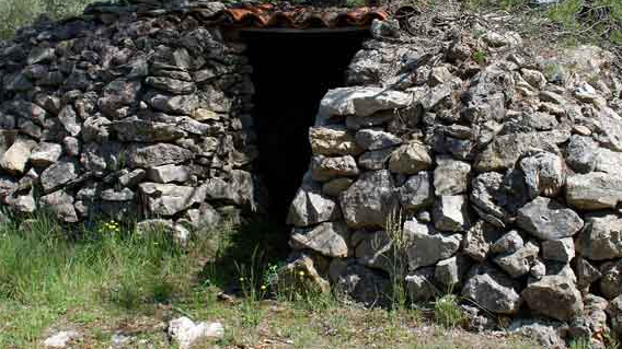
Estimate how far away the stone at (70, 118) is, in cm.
599.6
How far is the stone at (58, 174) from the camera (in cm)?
586.7
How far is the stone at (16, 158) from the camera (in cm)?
589.5
